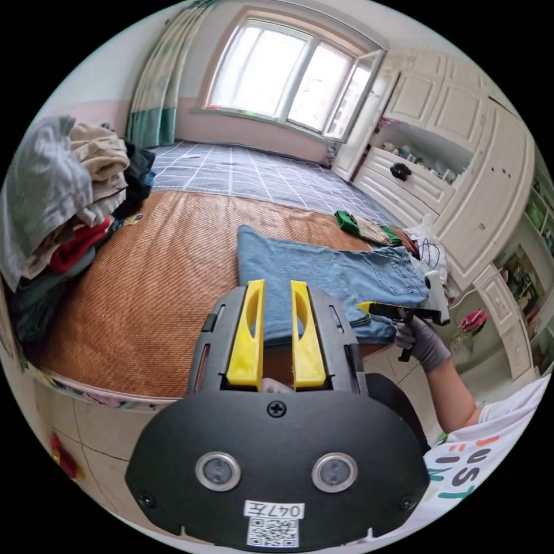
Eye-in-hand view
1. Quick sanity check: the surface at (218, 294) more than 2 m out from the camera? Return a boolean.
False
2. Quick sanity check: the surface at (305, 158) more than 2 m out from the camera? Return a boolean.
True
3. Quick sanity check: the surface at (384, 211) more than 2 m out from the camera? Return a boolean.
True
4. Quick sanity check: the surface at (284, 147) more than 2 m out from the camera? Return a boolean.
True
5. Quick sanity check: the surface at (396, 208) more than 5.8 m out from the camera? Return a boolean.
False
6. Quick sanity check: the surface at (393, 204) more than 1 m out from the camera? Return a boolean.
True
